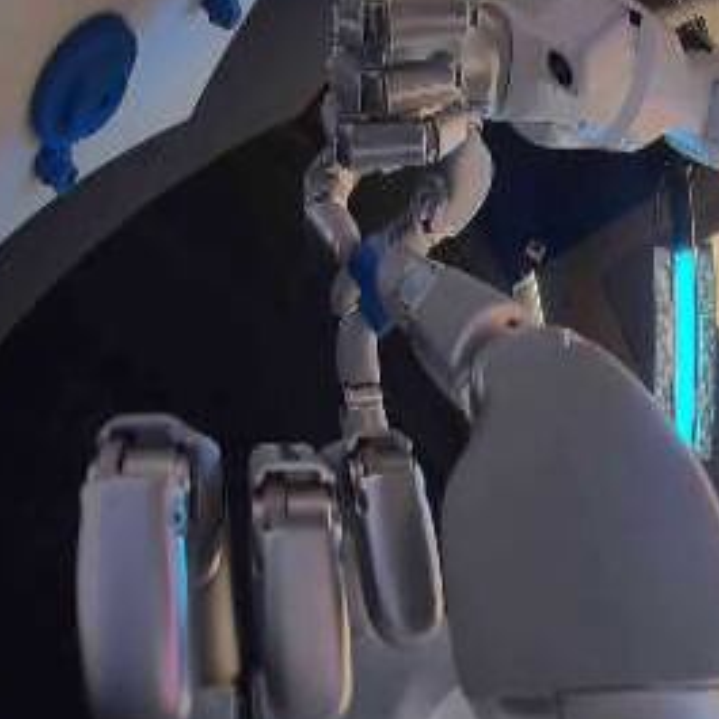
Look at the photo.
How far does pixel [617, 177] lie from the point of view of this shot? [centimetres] 197.7 centimetres
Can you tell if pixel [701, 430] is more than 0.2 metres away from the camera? yes
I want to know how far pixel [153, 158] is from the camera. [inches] 12.4 inches
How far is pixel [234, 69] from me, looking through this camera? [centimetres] 31.5 centimetres
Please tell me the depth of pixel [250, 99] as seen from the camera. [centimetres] 41.3 centimetres
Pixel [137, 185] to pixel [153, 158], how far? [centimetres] 2.8 centimetres
